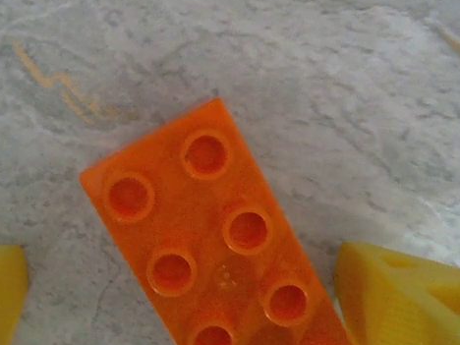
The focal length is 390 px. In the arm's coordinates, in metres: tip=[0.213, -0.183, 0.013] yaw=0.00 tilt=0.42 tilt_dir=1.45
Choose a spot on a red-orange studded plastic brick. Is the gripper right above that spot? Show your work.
Red-orange studded plastic brick: pixel (213, 232)
Where the gripper would land: (179, 264)
Error right in the picture ≈ 0.006 m
Error up in the picture ≈ 0.013 m
Picture right, in the arm's axes = (cos(yaw), sin(yaw)) = (cos(0.00), sin(0.00)) = (1.000, 0.000)
Picture up, in the arm's axes = (-sin(yaw), cos(yaw)) = (0.000, 1.000)
Move = error right * picture right + error up * picture up = 0.006 * (1.000, 0.000) + 0.013 * (0.000, 1.000) = (0.006, 0.013) m
Goal = tip + move = (0.213, -0.183) + (0.006, 0.013) = (0.219, -0.170) m
Distance to move = sqrt(0.006^2 + 0.013^2) = 0.014 m
Lined up (within 0.02 m)? 0.014 < 0.02, so yes
